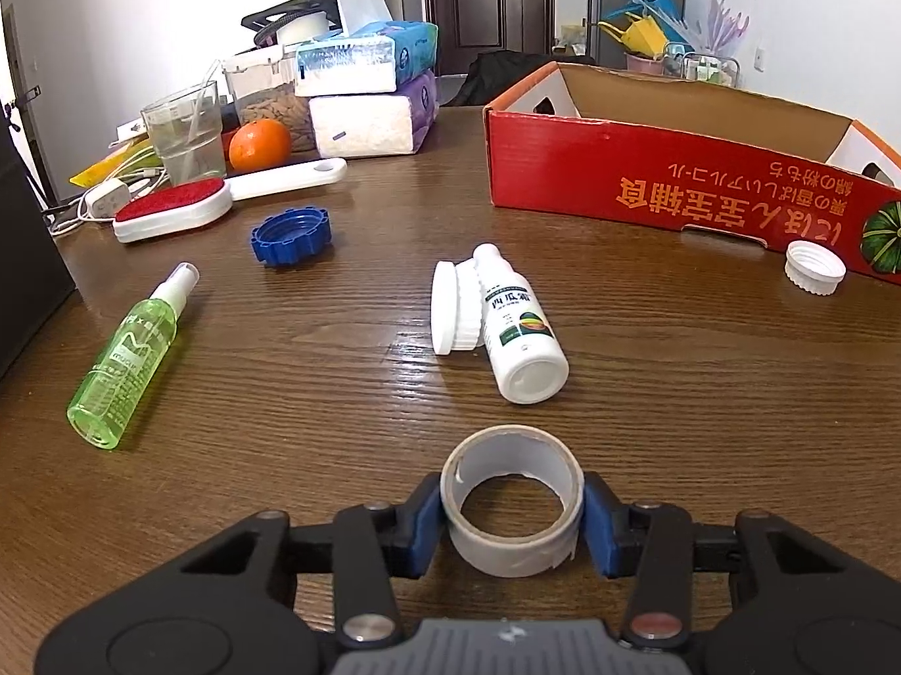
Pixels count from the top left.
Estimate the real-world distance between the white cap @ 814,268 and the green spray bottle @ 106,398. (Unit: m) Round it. 0.39 m
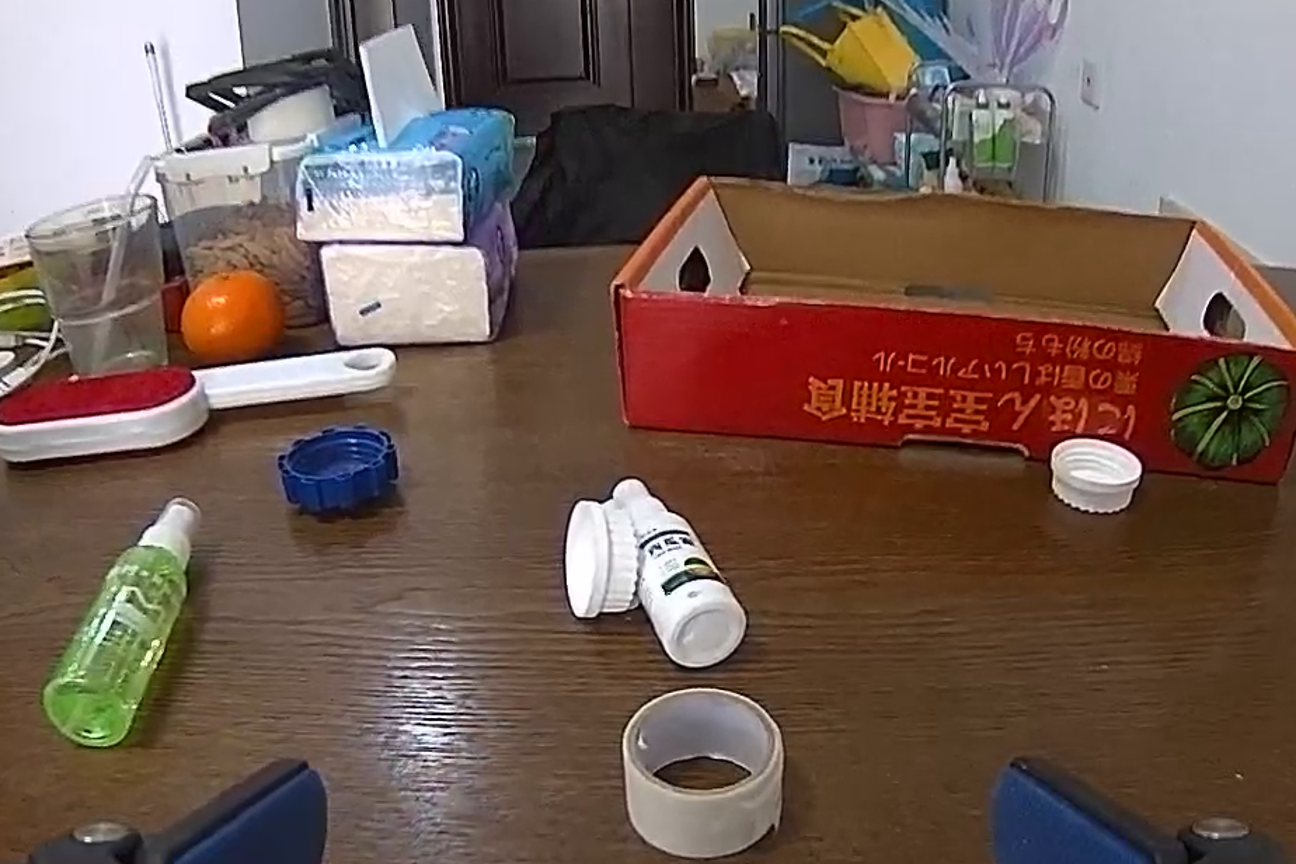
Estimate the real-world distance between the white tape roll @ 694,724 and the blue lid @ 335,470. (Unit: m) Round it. 0.24 m
